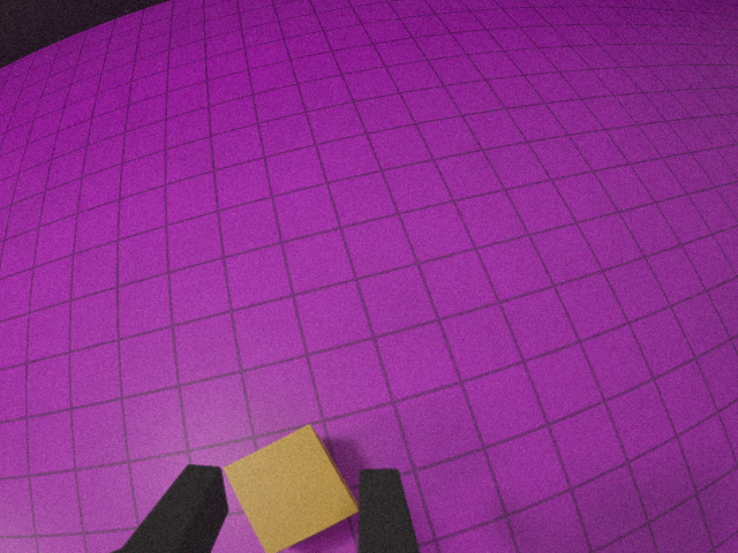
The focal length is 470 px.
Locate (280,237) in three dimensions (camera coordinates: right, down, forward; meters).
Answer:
(-0.048, -0.021, 0.250)

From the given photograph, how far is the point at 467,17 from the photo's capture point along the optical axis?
355mm

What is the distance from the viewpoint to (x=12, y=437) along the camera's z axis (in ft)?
0.639

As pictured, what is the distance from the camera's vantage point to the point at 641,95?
1.017ft

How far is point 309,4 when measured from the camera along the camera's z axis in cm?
37.0

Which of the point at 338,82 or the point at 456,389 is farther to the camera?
the point at 338,82

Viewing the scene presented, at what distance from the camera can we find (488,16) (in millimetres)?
356

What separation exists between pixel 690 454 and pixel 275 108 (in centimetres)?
32.5

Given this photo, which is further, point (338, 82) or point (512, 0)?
point (512, 0)

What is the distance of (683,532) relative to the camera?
0.168 metres

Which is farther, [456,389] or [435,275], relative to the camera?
[435,275]

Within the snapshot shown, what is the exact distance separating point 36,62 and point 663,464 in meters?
0.609

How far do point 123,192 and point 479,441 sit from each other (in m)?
0.254

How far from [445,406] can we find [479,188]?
128 mm

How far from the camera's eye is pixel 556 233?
9.78 inches

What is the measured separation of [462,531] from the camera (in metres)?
0.178

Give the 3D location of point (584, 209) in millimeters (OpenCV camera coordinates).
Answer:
(128, -40, 256)
